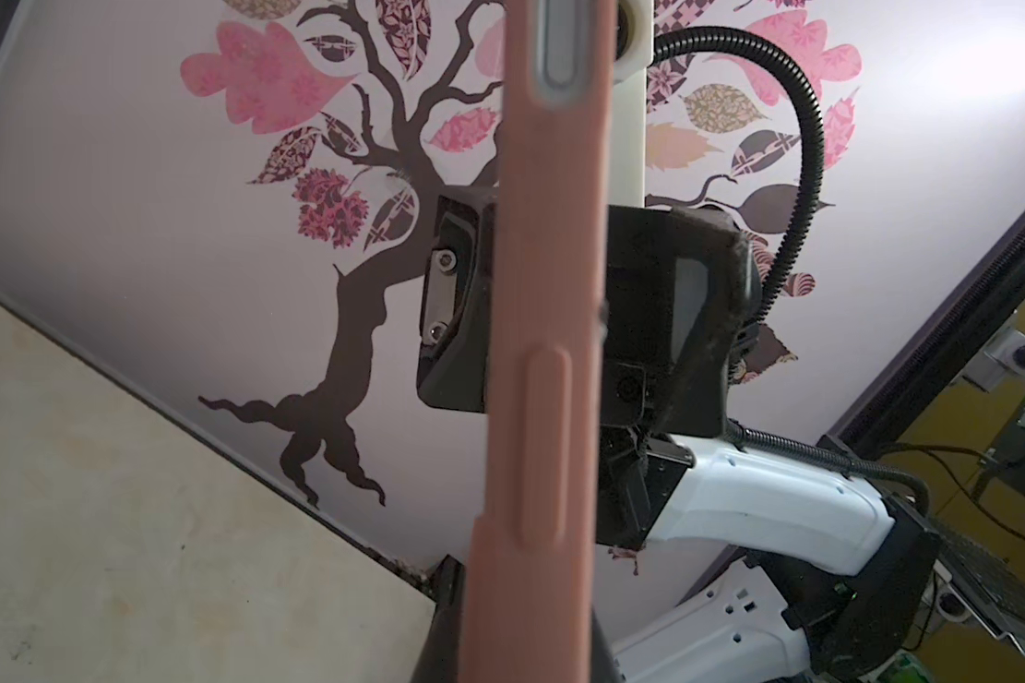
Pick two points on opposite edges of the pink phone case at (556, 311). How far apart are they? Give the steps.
True span ≈ 1.0 cm
Edges: (493, 309), (600, 314)
Apparent span = √((600 − 493)² + (314 − 309)²) = 107 px
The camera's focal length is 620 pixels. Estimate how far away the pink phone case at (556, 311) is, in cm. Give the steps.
Depth = focal length × true span ÷ apparent span = 620 × 1.0 ÷ 107 = 5.8 cm
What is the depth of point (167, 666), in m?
0.470
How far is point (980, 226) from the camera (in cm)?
65.9
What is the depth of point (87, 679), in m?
0.430
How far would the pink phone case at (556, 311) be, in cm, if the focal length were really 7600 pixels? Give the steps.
Depth = focal length × true span ÷ apparent span = 7600 × 1.0 ÷ 107 = 71.0 cm
